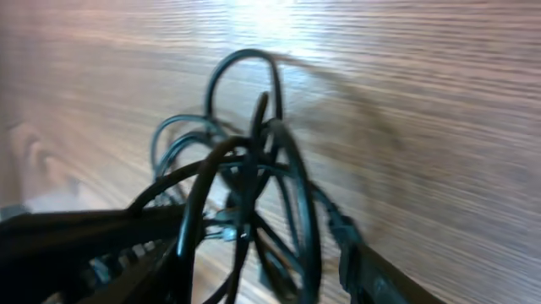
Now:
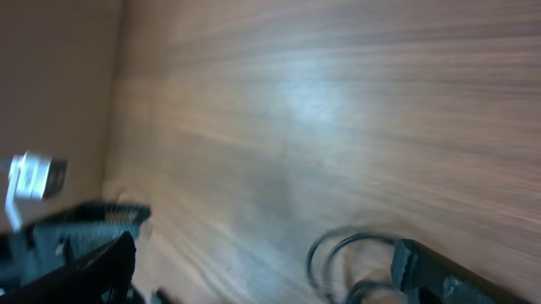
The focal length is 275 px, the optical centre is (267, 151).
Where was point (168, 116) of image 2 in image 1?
[58, 22]
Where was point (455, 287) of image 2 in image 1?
on the gripper
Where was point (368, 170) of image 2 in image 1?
[375, 55]
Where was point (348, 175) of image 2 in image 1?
[340, 70]
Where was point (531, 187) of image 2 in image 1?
out of view
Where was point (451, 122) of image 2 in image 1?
out of view
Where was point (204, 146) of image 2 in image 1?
[115, 59]
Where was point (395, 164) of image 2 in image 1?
[428, 36]
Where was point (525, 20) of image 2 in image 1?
out of view
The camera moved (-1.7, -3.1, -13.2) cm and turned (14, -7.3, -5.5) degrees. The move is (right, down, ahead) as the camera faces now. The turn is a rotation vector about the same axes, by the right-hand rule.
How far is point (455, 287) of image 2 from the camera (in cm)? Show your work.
In image 1: it moves with the camera, so can't triangulate
Depth ≈ 6.6 cm
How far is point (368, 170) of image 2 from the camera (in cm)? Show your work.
In image 1: (375, 55)
Lens distortion: small
Corrected for the turn = (375, 55) rotated by (-14, 7.3, 5.5) degrees = (417, 135)
Parallax in x = 417 - 368 = 49 px
Pixels from centre = 417 - 267 = 150 px
Depth = (focal length · move right - pixels from centre · move ahead) / parallax = (275 · (-1.7) - 150 · (-13.2)) / 49 = (-467.5 - (-1980)) / 49 = 1512.5 / 49 = 30.9 cm
